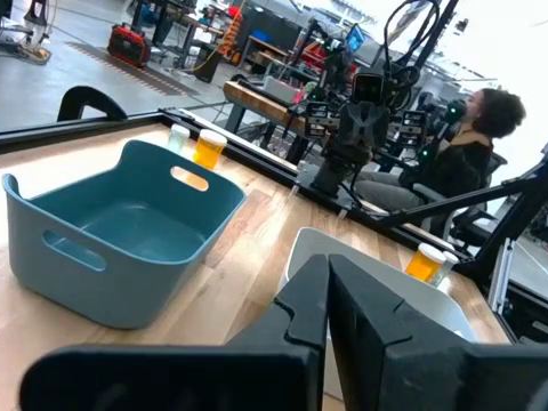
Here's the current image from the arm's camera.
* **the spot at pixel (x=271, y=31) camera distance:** 4.446 m
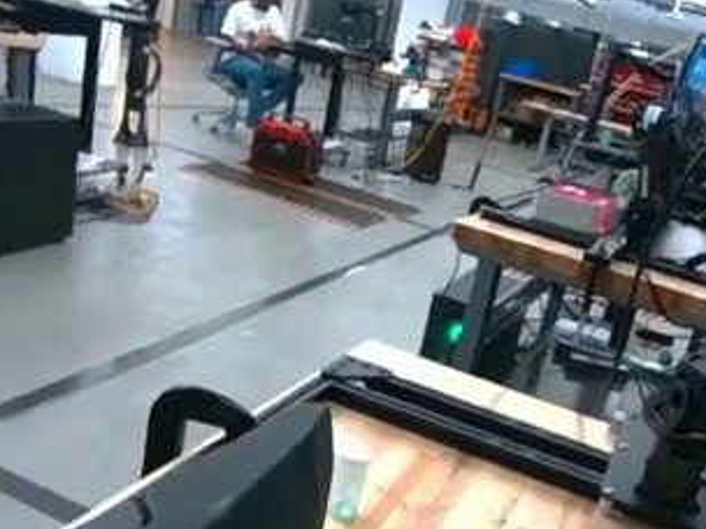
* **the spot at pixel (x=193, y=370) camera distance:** 2.790 m
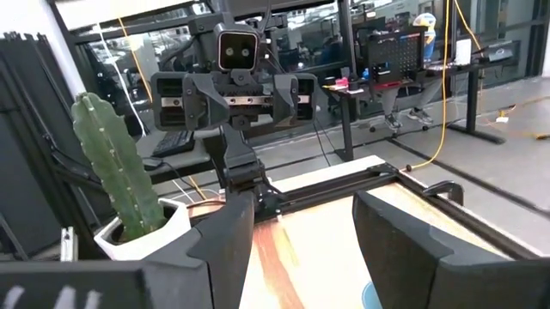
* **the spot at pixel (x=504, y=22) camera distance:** 3.911 m
